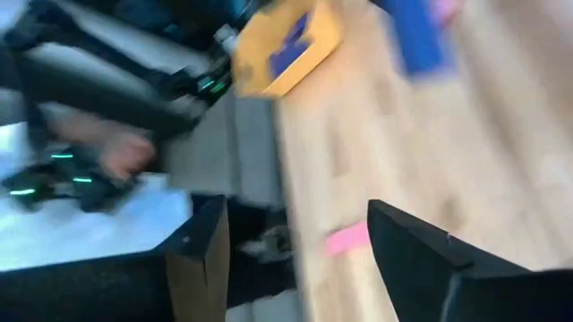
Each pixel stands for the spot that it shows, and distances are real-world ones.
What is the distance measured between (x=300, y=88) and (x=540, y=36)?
13.61 inches

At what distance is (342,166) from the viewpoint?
1.432 ft

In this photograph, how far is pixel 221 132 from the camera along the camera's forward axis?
2798 millimetres

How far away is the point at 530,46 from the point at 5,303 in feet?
1.244

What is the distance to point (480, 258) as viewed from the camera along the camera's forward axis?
0.064 m

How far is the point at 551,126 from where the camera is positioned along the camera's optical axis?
256 millimetres

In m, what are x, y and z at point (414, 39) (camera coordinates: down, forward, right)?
(-0.067, 0.159, 0.067)

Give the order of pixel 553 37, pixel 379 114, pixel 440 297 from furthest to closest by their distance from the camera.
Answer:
pixel 379 114, pixel 553 37, pixel 440 297

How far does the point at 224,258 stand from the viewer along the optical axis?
0.087m

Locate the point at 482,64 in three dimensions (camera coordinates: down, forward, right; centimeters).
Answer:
(-10.4, 30.6, 20.1)

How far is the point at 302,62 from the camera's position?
1.575ft

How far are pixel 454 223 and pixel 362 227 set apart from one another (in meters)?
0.113

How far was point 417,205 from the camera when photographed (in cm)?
34.1

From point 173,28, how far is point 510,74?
7.086ft

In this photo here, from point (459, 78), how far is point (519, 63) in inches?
2.14

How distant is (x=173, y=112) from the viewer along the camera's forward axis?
330.2 centimetres

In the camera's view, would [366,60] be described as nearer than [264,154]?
Yes

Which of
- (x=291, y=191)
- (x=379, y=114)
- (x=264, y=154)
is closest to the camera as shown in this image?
(x=379, y=114)

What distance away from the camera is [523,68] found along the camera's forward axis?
10.92 inches

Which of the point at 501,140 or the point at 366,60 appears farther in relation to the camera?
the point at 366,60

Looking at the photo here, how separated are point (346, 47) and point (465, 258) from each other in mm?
449

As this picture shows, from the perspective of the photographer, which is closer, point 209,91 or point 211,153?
point 209,91

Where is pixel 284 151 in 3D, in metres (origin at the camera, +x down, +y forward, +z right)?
(-0.020, 0.551, -0.015)
